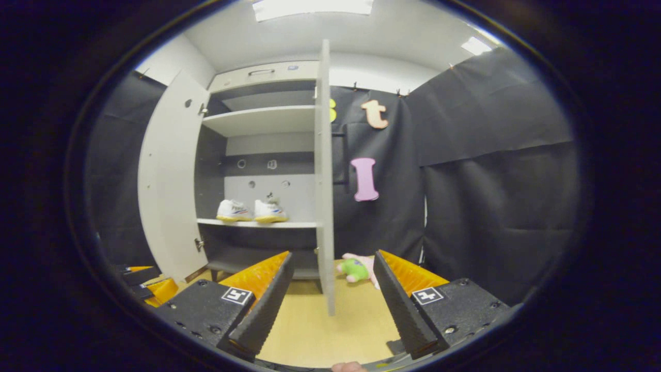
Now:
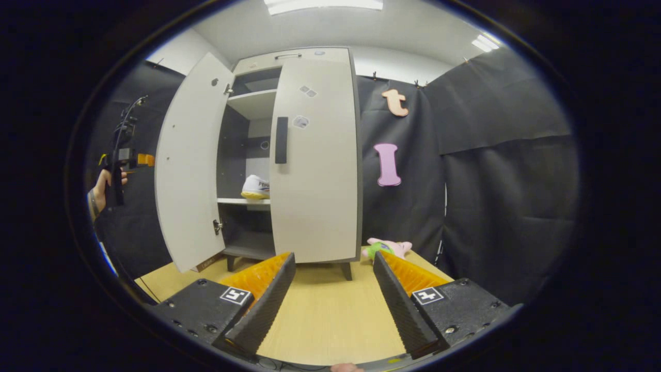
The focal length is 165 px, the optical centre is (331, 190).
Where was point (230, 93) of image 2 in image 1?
[205, 113]
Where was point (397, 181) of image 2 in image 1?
[375, 195]
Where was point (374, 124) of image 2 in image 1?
[352, 137]
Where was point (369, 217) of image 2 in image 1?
[345, 232]
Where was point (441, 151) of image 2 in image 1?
[421, 163]
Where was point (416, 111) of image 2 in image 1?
[396, 122]
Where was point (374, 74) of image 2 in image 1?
[354, 84]
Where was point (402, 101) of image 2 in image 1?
[381, 112]
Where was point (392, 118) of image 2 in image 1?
[370, 131]
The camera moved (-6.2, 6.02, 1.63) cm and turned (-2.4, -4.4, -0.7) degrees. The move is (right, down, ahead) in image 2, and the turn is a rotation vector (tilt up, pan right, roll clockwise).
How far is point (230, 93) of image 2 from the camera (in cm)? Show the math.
In image 1: (205, 113)
Lens distortion: too large to triangulate
Depth by eye ≈ 45.9 cm
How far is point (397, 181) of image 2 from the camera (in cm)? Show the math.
In image 1: (375, 195)
Lens distortion: small
Corrected for the turn = (375, 195) rotated by (2.4, 4.4, 0.7) degrees = (389, 189)
Parallax in x = 389 − 397 = -8 px, too small to triangulate
Depth by eye ≈ 94.7 cm
